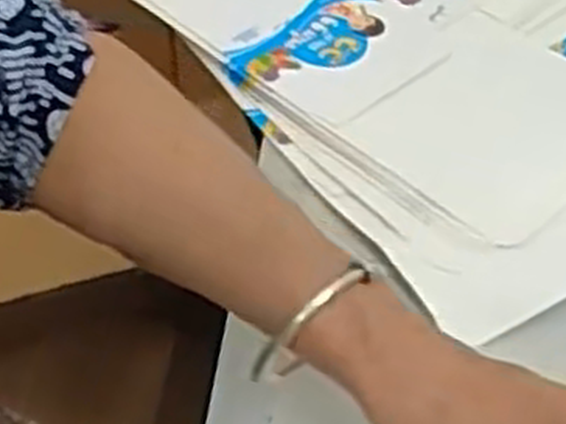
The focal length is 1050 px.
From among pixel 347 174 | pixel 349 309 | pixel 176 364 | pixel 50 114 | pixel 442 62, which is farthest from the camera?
pixel 176 364

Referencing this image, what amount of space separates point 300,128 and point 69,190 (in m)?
0.185

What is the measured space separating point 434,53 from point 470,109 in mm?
51

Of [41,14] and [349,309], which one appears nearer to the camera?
[349,309]

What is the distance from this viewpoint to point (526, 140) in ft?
1.759

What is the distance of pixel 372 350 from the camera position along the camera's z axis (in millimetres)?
322

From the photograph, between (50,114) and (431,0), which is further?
(431,0)

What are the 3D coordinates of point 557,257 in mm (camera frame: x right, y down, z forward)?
(128, 21, 486)

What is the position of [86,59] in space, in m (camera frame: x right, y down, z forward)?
(-0.069, -0.053, 0.373)

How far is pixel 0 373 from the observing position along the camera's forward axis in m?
0.901

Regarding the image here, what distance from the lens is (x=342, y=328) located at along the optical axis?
0.329 meters

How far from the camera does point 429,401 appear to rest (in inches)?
12.21

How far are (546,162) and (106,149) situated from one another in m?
0.250

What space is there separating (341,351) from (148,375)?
57.8 centimetres

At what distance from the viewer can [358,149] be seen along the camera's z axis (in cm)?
52.5

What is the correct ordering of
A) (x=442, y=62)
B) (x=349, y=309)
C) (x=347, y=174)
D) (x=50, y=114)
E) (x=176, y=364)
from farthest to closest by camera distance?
(x=176, y=364) > (x=442, y=62) > (x=347, y=174) > (x=50, y=114) > (x=349, y=309)

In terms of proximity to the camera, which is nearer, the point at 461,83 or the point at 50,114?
the point at 50,114

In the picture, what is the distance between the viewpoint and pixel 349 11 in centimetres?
59.8

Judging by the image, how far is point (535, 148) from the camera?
53.3 cm

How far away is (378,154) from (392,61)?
79mm

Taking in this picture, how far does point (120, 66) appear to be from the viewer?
38.1 cm

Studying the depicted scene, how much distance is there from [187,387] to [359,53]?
0.396 m

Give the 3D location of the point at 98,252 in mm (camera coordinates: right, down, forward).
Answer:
(-108, 24, 624)
